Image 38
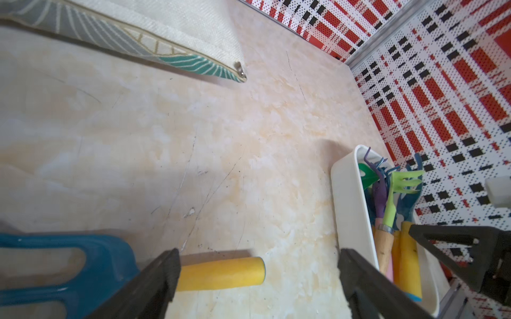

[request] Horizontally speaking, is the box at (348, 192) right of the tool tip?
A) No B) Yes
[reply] B
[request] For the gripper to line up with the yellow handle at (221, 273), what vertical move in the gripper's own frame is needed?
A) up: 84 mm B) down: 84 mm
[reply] B
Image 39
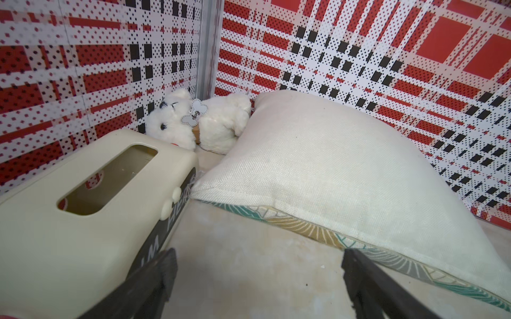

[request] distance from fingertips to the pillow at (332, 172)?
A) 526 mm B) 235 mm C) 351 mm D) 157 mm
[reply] D
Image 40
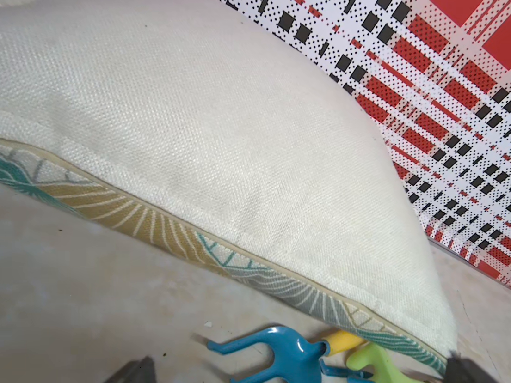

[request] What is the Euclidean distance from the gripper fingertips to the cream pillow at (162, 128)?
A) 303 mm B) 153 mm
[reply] B
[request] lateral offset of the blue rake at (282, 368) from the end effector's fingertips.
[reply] left: 13 mm
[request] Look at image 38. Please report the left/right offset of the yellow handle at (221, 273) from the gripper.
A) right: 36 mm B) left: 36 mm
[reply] B
